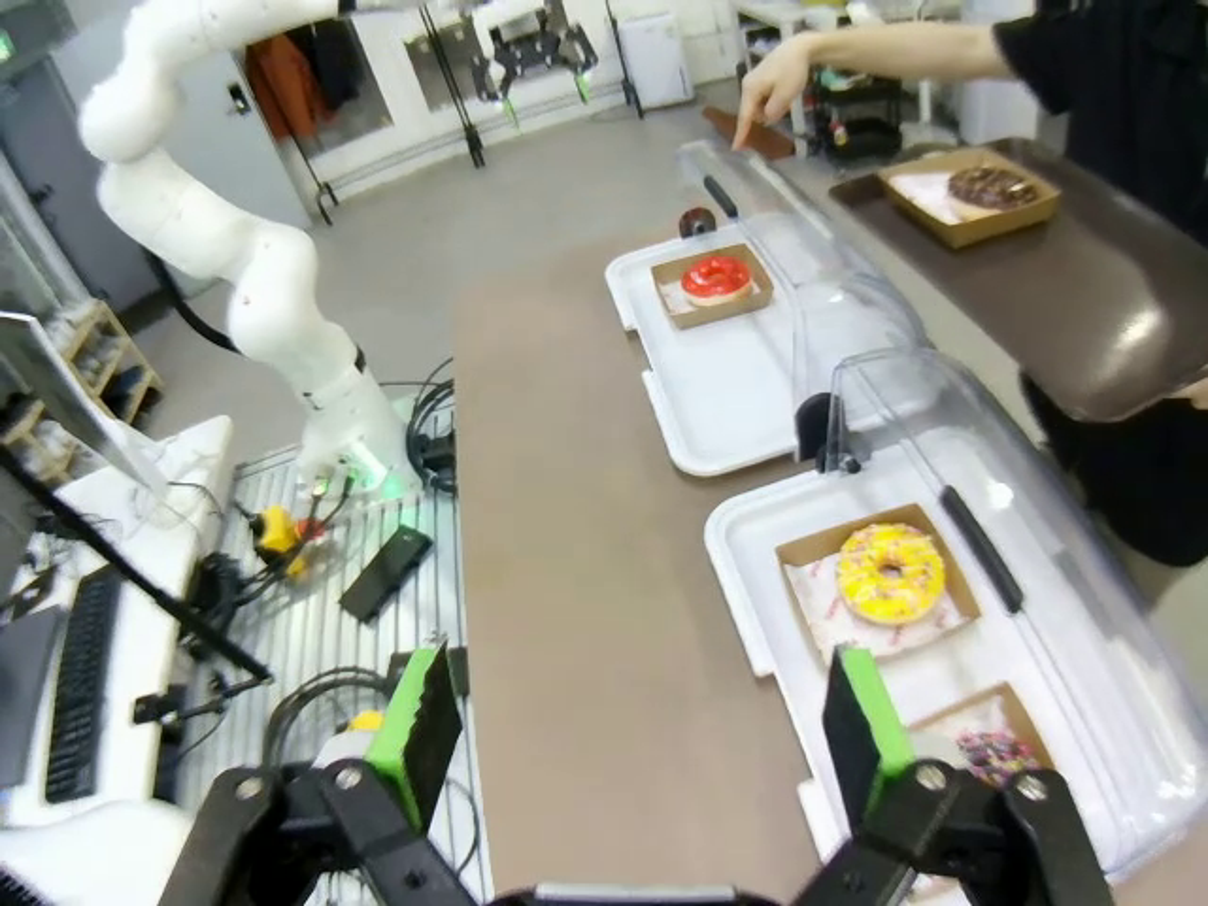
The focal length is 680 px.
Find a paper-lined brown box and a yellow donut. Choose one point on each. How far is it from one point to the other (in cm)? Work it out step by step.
Paper-lined brown box: at (686, 312), depth ≈ 84.9 cm
Yellow donut: at (891, 567), depth ≈ 54.7 cm
Gap in the image plane ≈ 31.6 cm
Depth gap = 84.9 - 54.7 = 30.2 cm
Straight-line distance = √(gap in the image plane² + depth gap²) = √(31.6² + 30.2²) = 43.7 cm
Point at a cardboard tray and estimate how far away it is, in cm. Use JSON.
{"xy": [803, 552], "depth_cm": 59.1}
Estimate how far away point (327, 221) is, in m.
3.848
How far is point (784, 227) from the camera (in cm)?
95.6
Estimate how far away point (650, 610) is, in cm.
61.8
